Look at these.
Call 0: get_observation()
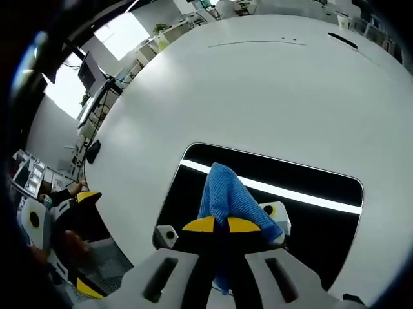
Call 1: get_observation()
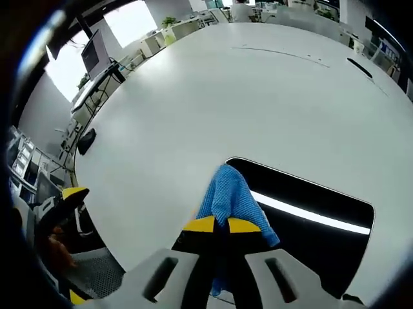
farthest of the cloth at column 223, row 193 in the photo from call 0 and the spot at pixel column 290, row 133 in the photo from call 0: The spot at pixel column 290, row 133 in the photo from call 0
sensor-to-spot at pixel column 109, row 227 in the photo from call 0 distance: 19.5 centimetres
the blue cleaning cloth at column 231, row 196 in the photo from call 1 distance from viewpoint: 10.8 centimetres
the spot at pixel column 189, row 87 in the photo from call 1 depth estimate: 25.3 centimetres
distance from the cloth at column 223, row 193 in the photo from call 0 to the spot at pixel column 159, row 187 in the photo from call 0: 11.3 centimetres
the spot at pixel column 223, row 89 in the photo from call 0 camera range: 21.2 centimetres
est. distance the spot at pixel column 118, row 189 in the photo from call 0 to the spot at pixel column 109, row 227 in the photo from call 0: 9.1 centimetres
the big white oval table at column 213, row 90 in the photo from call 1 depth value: 22.7 centimetres
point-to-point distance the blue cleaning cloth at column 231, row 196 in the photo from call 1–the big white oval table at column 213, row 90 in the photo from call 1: 19.5 centimetres
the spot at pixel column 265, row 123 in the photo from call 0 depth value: 15.7 centimetres
